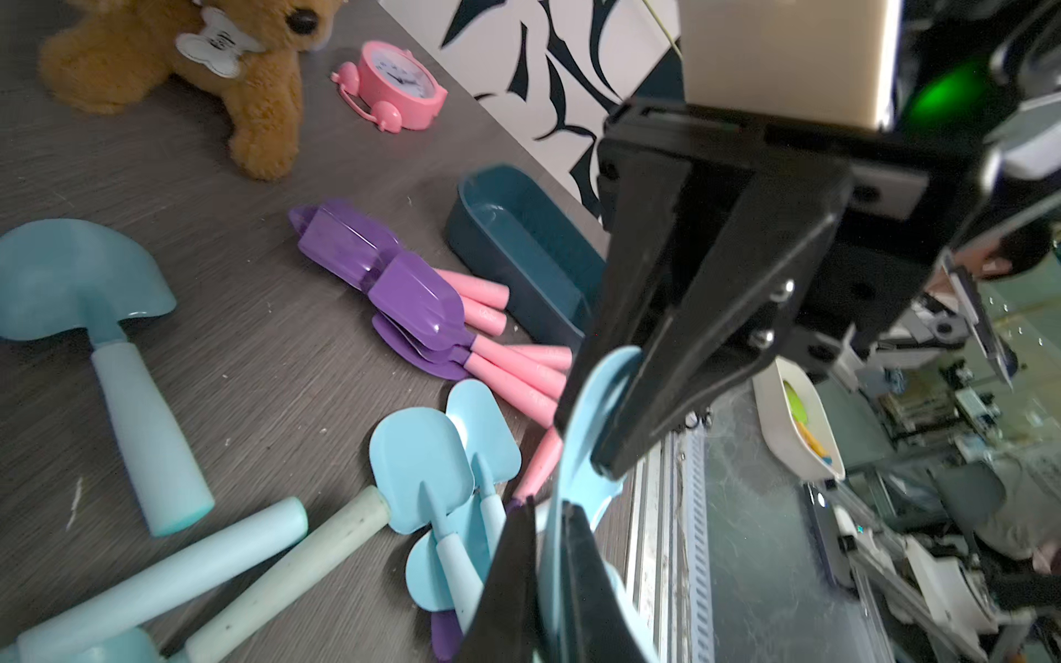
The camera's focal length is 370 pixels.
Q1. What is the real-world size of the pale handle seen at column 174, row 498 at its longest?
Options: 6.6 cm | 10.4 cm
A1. 10.4 cm

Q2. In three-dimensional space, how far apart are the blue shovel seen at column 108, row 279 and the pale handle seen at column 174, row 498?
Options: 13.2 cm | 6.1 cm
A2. 13.2 cm

